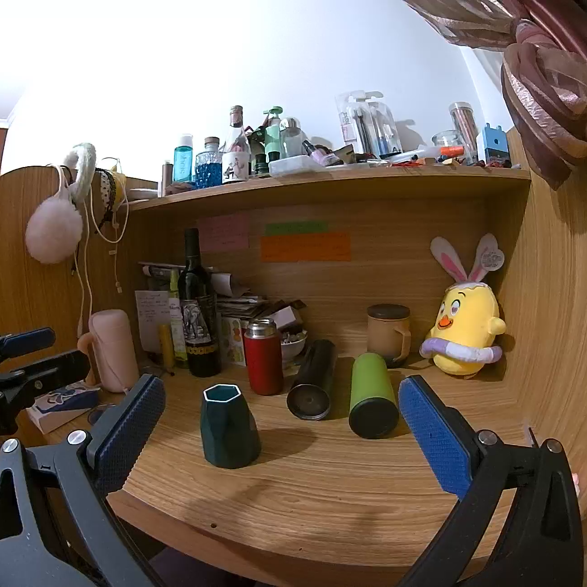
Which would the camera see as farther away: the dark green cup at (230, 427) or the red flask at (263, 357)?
the red flask
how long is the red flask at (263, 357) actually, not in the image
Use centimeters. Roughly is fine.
13 centimeters
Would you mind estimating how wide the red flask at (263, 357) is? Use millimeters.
61 millimeters
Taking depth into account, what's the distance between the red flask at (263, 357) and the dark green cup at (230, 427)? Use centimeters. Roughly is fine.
17 centimeters
